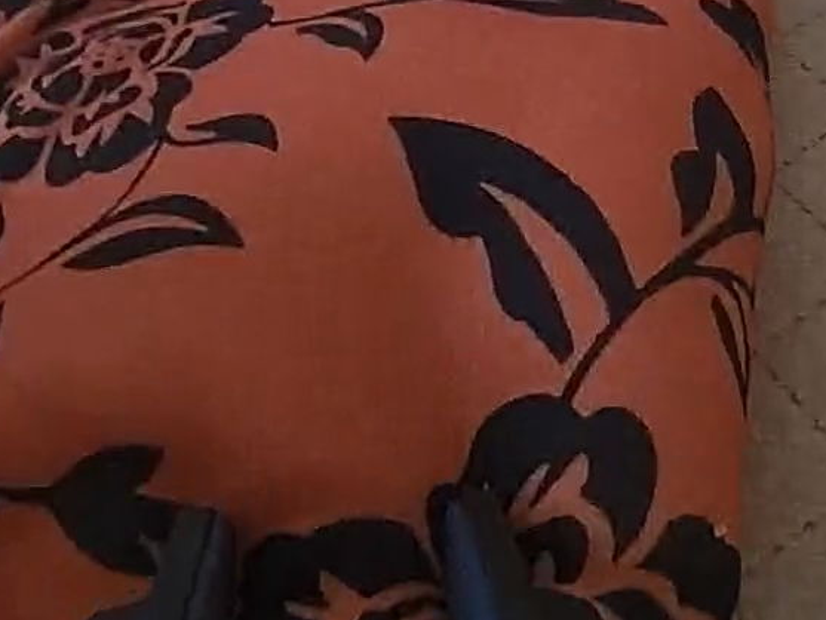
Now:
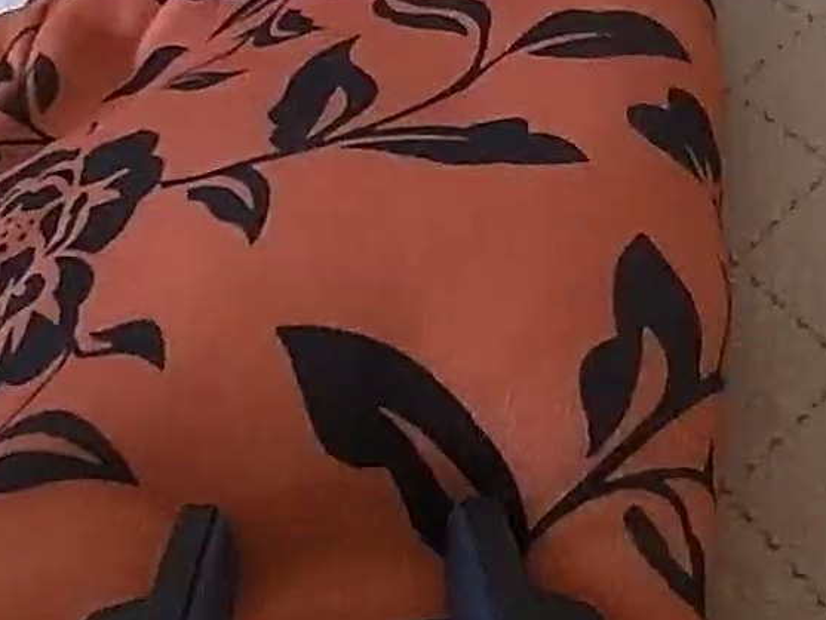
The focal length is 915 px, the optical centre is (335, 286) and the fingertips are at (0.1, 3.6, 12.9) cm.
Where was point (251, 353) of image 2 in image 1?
[362, 138]
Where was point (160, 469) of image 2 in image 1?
[265, 234]
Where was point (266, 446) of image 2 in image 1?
[367, 216]
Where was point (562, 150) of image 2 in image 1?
[646, 15]
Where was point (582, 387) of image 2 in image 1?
[673, 177]
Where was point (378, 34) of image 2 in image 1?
out of view
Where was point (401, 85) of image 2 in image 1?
out of view
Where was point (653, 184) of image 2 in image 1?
[721, 56]
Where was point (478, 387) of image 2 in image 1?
[575, 174]
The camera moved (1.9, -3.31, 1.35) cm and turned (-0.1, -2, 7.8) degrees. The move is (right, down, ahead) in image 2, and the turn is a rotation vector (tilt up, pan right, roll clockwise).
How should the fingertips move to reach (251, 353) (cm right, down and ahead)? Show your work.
Same point in image 1: (362, 138)
Lens distortion: small
With the camera's turn undone = (362, 138) rotated by (0.1, 2, -7.8) degrees = (373, 132)
Disparity in y = 132 - 353 = -221 px
Pixels from centre = 132 - 286 = -154 px
Depth = (focal length * move down - pixels from centre * move ahead) / disparity = (915 * (-3.31) - (-154) * 1.35) / (-221) = (-3028.65 - (-207.9)) / (-221) = -2820.75 / (-221) = 12.8 cm
Right of the camera = (x - centre x) * depth / focal length = (251 - 335) * 12.8 / 915 = -1.2 cm
Down from the camera = (y - centre y) * depth / focal length = (353 - 286) * 12.8 / 915 = 0.9 cm
From the fingertips = (right, down, depth) - fingertips = (-1.2, 0.9, 12.8) - (0.1, 3.6, 12.9) = (-1.3, -2.7, -0.1) cm
Would the fingertips close on that exact spot? no
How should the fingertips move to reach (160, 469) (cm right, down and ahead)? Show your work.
Same point in image 1: (265, 234)
Lens distortion: small
With the camera's turn undone = (265, 234) rotated by (0.1, 2, -7.8) degrees = (290, 240)
Disparity in y = 240 - 469 = -229 px
Pixels from centre = 240 - 286 = -46 px
Depth = (focal length * move down - pixels from centre * move ahead) / disparity = (915 * (-3.31) - (-46) * 1.35) / (-229) = (-3028.65 - (-62.1)) / (-229) = -2966.55 / (-229) = 13.0 cm
Right of the camera = (x - centre x) * depth / focal length = (160 - 335) * 13.0 / 915 = -2.5 cm
Down from the camera = (y - centre y) * depth / focal length = (469 - 286) * 13.0 / 915 = 2.6 cm
From the fingertips = (right, down, depth) - fingertips = (-2.5, 2.6, 13.0) - (0.1, 3.6, 12.9) = (-2.6, -1.0, 0.1) cm
Would the fingertips close on that exact spot? maybe
